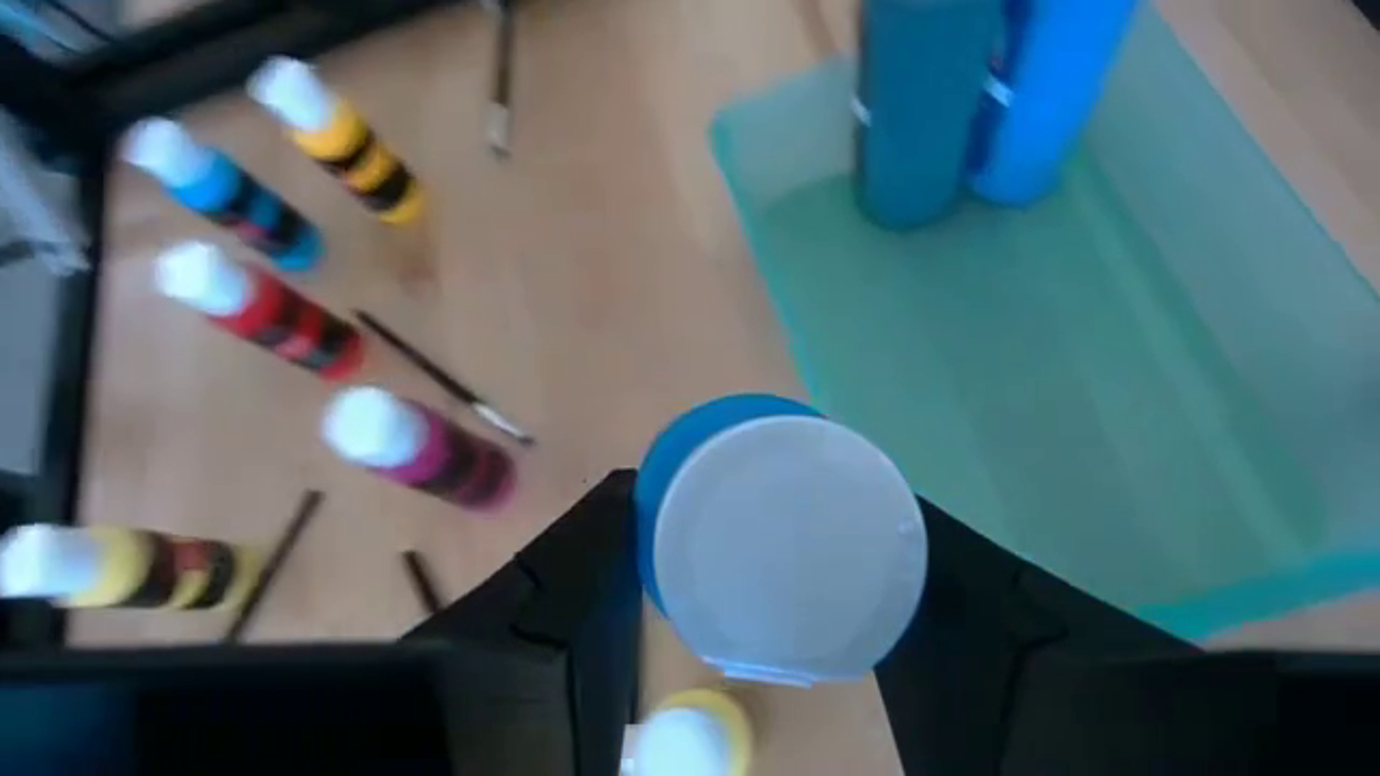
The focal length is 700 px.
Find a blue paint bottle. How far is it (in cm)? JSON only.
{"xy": [199, 173], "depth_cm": 34.2}
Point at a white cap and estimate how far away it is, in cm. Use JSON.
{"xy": [203, 279], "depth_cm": 29.7}
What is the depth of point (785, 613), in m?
0.062
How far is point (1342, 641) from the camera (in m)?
0.251
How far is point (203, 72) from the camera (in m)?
0.477
